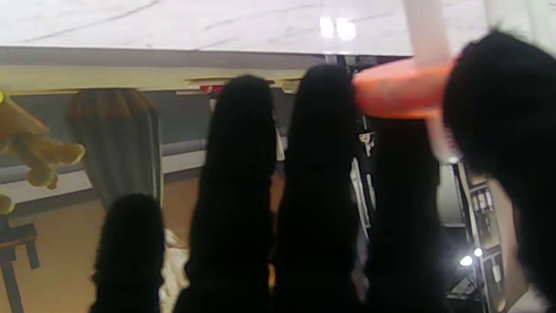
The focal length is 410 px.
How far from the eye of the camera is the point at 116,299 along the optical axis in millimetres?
116

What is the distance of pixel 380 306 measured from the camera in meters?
0.107

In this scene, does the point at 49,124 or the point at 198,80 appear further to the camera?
the point at 198,80

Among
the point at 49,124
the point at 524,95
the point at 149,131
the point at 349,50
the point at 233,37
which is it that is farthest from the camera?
the point at 149,131

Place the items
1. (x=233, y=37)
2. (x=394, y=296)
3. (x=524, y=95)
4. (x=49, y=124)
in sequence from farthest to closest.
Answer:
(x=49, y=124)
(x=233, y=37)
(x=394, y=296)
(x=524, y=95)

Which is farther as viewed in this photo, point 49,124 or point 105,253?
point 49,124

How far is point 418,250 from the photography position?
111 millimetres

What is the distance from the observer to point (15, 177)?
533mm

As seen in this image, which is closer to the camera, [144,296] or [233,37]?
[144,296]

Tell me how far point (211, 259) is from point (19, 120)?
1.750 feet

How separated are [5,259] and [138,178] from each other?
191 millimetres

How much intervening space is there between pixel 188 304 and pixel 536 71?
0.089m

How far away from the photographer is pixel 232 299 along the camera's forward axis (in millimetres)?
100

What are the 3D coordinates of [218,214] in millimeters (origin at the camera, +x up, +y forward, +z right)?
(-16, 114, -16)

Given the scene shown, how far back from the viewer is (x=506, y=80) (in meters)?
0.068

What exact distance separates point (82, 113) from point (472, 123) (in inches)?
23.78

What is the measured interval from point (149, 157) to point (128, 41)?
34.5 cm

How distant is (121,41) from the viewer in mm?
326

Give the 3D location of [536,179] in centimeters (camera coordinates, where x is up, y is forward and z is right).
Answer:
(-0.4, 6.1, 4.1)

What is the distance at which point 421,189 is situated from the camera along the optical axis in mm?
115

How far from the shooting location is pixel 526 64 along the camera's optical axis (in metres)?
0.068

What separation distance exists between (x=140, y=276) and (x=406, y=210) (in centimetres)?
7.8

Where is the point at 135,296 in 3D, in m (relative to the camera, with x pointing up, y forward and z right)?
(-0.039, 0.117, -0.040)
